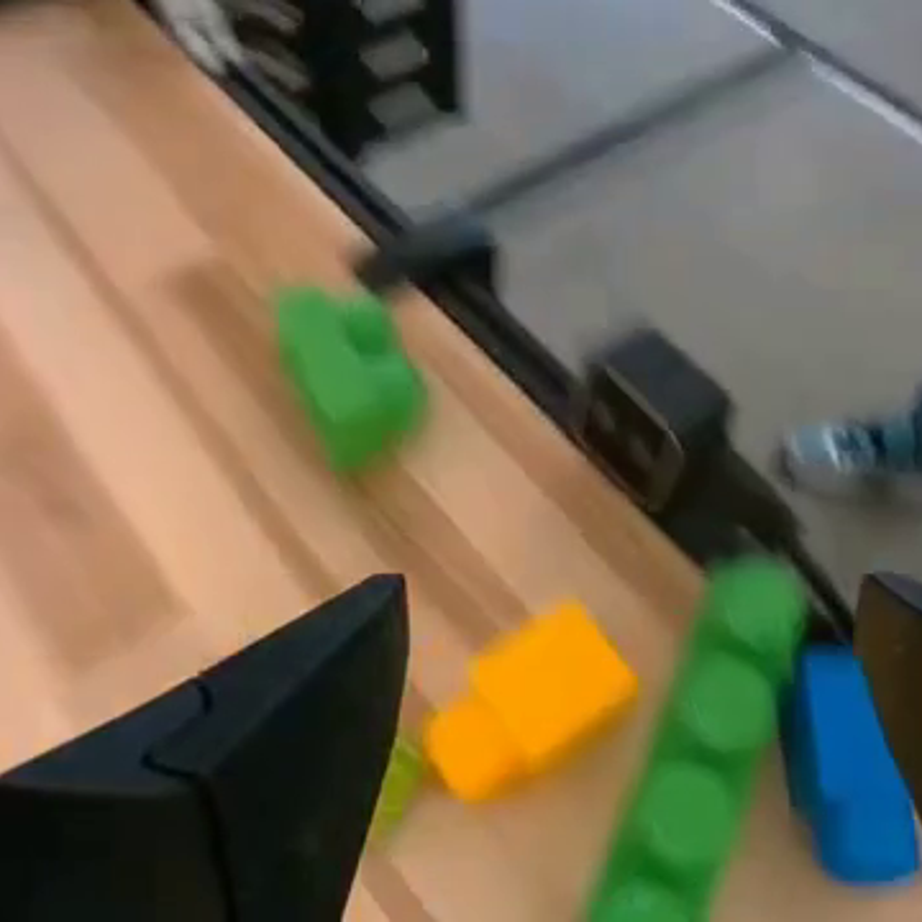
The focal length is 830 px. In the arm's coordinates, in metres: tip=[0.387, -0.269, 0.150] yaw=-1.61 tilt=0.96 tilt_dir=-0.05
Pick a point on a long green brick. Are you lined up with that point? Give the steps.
Long green brick: pixel (692, 751)
Spot straight below the gripper: (601, 845)
Error right in the picture ≈ 0.023 m
Error up in the picture ≈ 0.018 m
Picture right, in the arm's axes = (cos(yaw), sin(yaw)) = (cos(-1.61), sin(-1.61)) = (-0.039, -0.999)
Picture up, in the arm's axes = (-sin(yaw), cos(yaw)) = (0.999, -0.039)
Move = error right × picture right + error up × picture up = 0.023 × (-0.039, -0.999) + 0.018 × (0.999, -0.039) = (0.017, -0.024) m
Goal = tip + move = (0.387, -0.269) + (0.017, -0.024) = (0.404, -0.293) m
Length of the move = √(0.017² + (-0.024)²) = 0.029 m
Lined up (within 0.02 m)? 0.029 ≥ 0.02, so no
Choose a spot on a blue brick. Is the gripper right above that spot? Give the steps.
Blue brick: pixel (849, 759)
Spot straight below the gripper: (601, 845)
Error right in the picture ≈ 0.065 m
Error up in the picture ≈ 0.017 m
Picture right, in the arm's axes = (cos(yaw), sin(yaw)) = (cos(-1.61), sin(-1.61)) = (-0.039, -0.999)
Picture up, in the arm's axes = (-sin(yaw), cos(yaw)) = (0.999, -0.039)
Move = error right × picture right + error up × picture up = 0.065 × (-0.039, -0.999) + 0.017 × (0.999, -0.039) = (0.014, -0.066) m
Goal = tip + move = (0.387, -0.269) + (0.014, -0.066) = (0.401, -0.335) m
Length of the move = √(0.014² + (-0.066)²) = 0.067 m
Lined up (within 0.02 m)? 0.067 ≥ 0.02, so no
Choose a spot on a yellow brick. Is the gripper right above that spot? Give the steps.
Yellow brick: pixel (546, 692)
Spot straight below the gripper: (601, 845)
Error right in the picture ≈ -0.016 m
Error up in the picture ≈ 0.033 m
Picture right, in the arm's axes = (cos(yaw), sin(yaw)) = (cos(-1.61), sin(-1.61)) = (-0.039, -0.999)
Picture up, in the arm's axes = (-sin(yaw), cos(yaw)) = (0.999, -0.039)
Move = error right × picture right + error up × picture up = -0.016 × (-0.039, -0.999) + 0.033 × (0.999, -0.039) = (0.034, 0.015) m
Goal = tip + move = (0.387, -0.269) + (0.034, 0.015) = (0.421, -0.254) m
Length of the move = √(0.034² + 0.015²) = 0.037 m
Lined up (within 0.02 m)? 0.037 ≥ 0.02, so no
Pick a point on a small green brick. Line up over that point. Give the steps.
Small green brick: pixel (349, 377)
Spot straight below the gripper: (601, 845)
Error right in the picture ≈ -0.085 m
Error up in the picture ≈ 0.139 m
Picture right, in the arm's axes = (cos(yaw), sin(yaw)) = (cos(-1.61), sin(-1.61)) = (-0.039, -0.999)
Picture up, in the arm's axes = (-sin(yaw), cos(yaw)) = (0.999, -0.039)
Move = error right × picture right + error up × picture up = -0.085 × (-0.039, -0.999) + 0.139 × (0.999, -0.039) = (0.142, 0.079) m
Goal = tip + move = (0.387, -0.269) + (0.142, 0.079) = (0.529, -0.190) m
Length of the move = √(0.142² + 0.079²) = 0.162 m
Lined up to begin with (within 0.02 m)? 0.162 ≥ 0.02, so no
